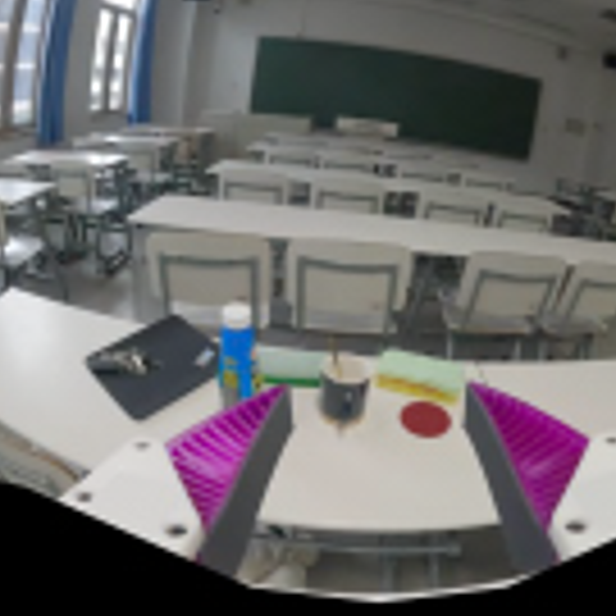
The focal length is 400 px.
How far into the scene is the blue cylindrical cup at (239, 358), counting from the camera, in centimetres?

Roughly 55.1 centimetres from the viewpoint.

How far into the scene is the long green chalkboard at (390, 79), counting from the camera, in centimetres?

Roughly 548.3 centimetres from the viewpoint.

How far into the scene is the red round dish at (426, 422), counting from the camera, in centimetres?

Roughly 64.3 centimetres from the viewpoint.

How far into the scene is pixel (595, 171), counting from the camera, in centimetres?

Roughly 563.3 centimetres from the viewpoint.

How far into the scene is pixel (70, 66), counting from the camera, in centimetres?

Roughly 334.7 centimetres from the viewpoint.

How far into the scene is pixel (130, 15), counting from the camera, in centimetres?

Roughly 414.9 centimetres from the viewpoint.

